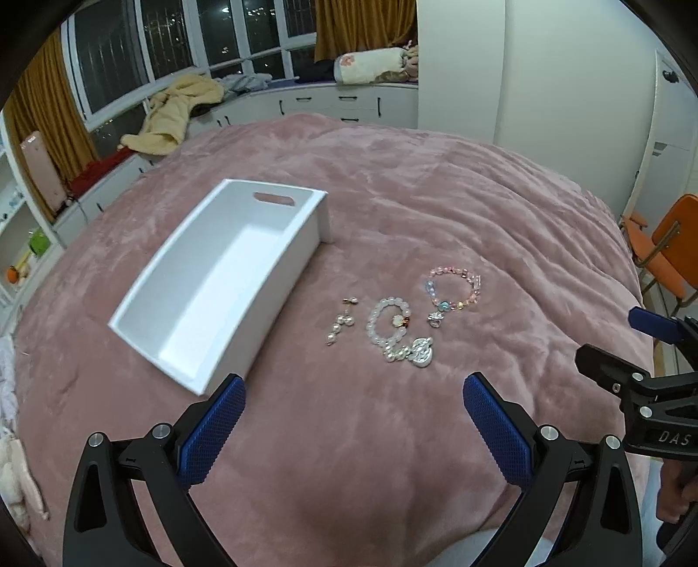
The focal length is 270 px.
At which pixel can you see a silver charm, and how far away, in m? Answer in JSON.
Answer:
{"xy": [421, 353], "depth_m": 0.297}

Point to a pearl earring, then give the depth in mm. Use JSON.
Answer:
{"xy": [340, 323], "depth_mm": 335}

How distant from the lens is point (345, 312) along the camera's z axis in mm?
345

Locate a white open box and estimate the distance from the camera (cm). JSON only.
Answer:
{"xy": [227, 279], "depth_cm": 38.9}

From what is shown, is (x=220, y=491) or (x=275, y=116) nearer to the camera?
(x=220, y=491)

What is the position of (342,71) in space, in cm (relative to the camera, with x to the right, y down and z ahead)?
(-6.0, -141.4, 119.7)

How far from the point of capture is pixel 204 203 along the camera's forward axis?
34.3cm

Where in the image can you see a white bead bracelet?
[388, 323]

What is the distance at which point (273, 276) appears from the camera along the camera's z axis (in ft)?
0.956

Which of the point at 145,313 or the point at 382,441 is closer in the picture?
the point at 382,441

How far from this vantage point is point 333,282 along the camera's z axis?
1.227ft

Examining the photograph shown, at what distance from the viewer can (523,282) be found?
0.338m

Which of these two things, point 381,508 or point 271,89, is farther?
point 271,89

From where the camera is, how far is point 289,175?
54.4 cm

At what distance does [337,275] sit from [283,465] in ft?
0.851

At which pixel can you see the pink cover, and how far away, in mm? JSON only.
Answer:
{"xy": [436, 196], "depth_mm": 469}

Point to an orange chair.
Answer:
[672,244]

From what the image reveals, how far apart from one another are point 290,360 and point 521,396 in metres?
0.277

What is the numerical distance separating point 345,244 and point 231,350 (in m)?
0.246

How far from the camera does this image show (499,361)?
27.5 cm

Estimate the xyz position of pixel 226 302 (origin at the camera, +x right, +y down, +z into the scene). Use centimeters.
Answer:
(-18.6, 0.1, 36.7)

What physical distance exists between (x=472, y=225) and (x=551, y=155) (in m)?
1.074

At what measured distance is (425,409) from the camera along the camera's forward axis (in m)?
0.259
